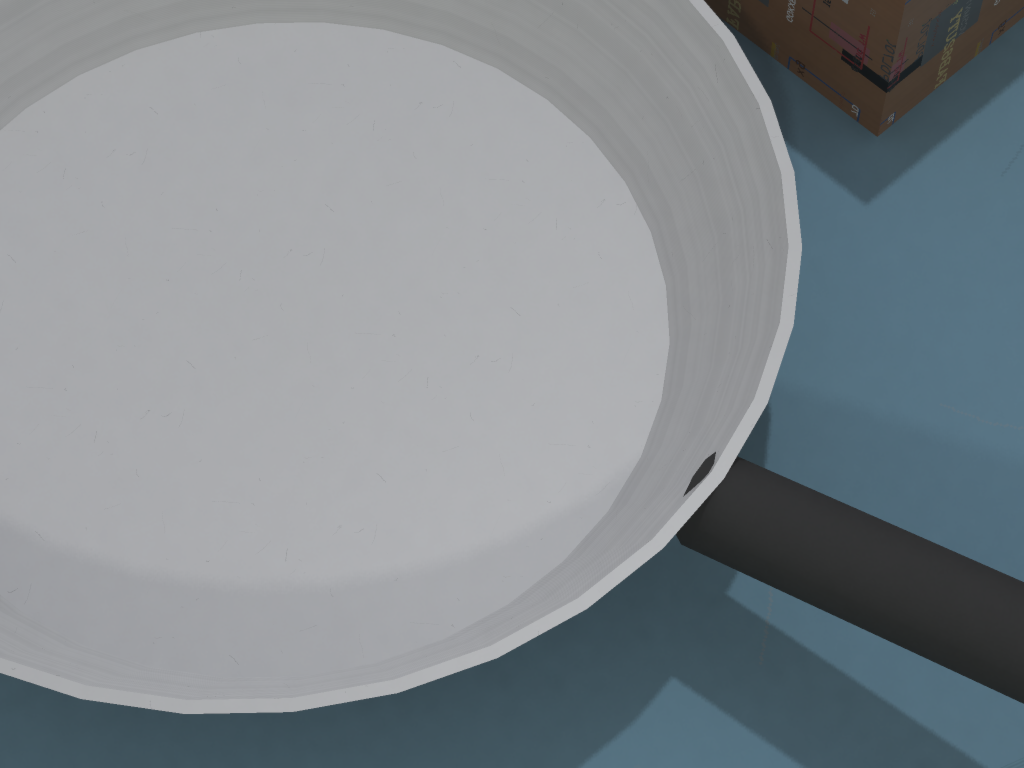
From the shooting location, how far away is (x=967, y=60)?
1.965 ft

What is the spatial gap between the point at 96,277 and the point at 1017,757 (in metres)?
0.24

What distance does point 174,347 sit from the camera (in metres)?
0.55

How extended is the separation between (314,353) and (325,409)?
0.052 feet

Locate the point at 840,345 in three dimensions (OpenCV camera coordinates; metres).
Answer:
(0.078, -0.009, 0.555)

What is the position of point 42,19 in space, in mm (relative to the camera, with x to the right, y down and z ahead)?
(-118, -91, 585)

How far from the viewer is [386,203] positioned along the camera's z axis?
573 millimetres

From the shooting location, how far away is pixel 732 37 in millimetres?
547

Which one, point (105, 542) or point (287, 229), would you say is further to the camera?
point (287, 229)

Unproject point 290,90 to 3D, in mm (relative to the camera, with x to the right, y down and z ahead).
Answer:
(-56, -74, 592)

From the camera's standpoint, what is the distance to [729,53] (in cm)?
54.5

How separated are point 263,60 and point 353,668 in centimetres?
17.5

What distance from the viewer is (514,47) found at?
59.1 centimetres

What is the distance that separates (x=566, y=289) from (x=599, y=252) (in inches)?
0.53

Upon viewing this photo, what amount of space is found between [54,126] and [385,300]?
0.10 metres

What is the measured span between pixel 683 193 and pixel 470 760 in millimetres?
148

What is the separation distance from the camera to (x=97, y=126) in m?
0.59

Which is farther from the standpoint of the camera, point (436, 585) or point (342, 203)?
point (342, 203)

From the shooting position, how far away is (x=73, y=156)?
1.905 feet

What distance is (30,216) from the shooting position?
0.57m
